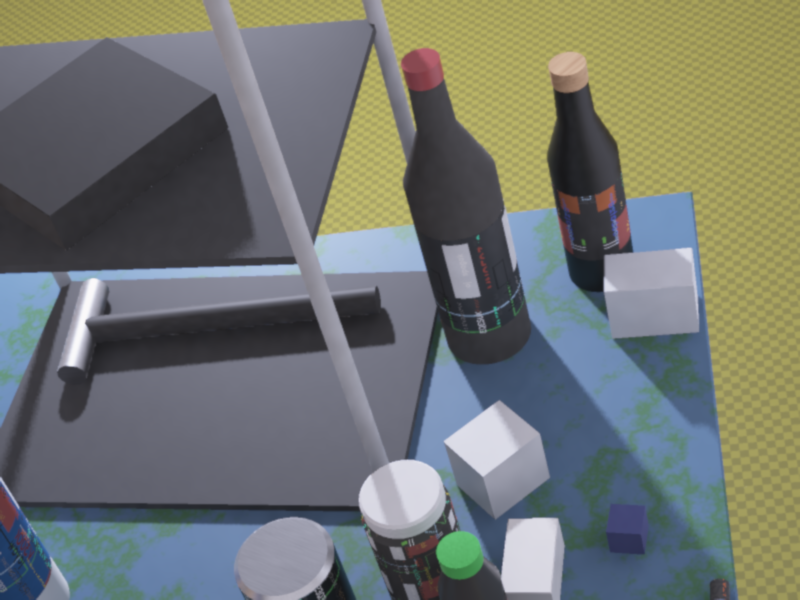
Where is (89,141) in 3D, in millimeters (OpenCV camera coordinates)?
(-227, -116, 1141)

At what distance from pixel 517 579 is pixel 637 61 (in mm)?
1594

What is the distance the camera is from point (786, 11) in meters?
2.60

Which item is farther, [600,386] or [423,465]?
[600,386]

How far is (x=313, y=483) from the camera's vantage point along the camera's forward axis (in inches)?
50.65

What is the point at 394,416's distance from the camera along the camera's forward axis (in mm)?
1319

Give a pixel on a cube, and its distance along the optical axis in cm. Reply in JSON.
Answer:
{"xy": [627, 529], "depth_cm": 116.7}

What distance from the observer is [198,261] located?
3.537 feet

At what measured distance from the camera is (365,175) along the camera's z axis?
8.306ft

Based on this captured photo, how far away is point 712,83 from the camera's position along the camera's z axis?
8.230ft

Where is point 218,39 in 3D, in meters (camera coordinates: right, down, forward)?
(-0.107, -0.154, 0.923)

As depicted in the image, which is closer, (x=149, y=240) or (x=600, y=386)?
(x=149, y=240)

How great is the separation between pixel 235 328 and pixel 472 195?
31.8 cm

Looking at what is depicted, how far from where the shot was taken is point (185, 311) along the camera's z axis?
142.7 centimetres

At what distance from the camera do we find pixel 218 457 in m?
1.33

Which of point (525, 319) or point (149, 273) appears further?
point (149, 273)

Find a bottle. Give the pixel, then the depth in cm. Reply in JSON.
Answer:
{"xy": [461, 224], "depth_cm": 123.3}

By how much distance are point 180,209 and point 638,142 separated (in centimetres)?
144.2

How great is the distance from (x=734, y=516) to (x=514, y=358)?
692mm
